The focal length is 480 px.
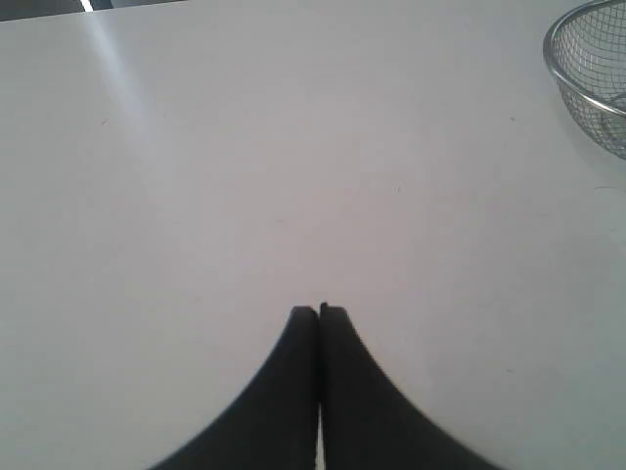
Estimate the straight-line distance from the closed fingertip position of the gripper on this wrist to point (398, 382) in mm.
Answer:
135

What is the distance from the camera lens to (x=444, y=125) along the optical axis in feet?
1.29

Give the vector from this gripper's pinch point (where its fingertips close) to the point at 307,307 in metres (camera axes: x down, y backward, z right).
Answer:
(0.021, -0.150, -0.004)

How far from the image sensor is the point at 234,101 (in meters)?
0.46

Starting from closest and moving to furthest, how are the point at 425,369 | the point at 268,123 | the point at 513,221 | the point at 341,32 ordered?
the point at 425,369 → the point at 513,221 → the point at 268,123 → the point at 341,32

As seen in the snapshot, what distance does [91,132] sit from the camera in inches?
17.36

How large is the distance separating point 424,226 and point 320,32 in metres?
0.33

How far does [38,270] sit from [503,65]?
0.42 meters

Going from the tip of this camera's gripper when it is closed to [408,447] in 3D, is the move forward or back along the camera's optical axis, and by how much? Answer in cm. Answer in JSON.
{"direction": "back", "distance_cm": 5.6}

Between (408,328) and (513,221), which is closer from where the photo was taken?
(408,328)

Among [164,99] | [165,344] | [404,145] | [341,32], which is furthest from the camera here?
[341,32]

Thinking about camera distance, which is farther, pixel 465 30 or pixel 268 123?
pixel 465 30

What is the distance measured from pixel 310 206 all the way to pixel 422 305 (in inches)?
4.30

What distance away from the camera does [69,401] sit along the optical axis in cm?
24.7

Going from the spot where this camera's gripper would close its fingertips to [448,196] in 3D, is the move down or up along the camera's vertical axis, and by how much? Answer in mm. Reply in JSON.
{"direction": "up", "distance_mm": 43}

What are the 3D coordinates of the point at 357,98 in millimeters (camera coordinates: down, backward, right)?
(-104, -438, 42)

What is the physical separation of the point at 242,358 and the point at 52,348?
0.11m

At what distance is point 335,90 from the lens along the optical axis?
0.45 metres

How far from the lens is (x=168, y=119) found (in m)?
0.45

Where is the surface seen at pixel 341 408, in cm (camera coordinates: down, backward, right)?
(3.0, -7.4, 0.5)

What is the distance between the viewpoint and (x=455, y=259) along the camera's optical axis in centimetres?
28.9

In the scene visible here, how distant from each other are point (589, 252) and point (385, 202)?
125 millimetres

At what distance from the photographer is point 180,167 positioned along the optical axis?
0.39 metres

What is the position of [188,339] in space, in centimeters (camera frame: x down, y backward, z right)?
(7.0, -26.8, -6.8)

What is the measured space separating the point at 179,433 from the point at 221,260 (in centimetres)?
10.7

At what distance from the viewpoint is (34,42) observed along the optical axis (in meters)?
0.62
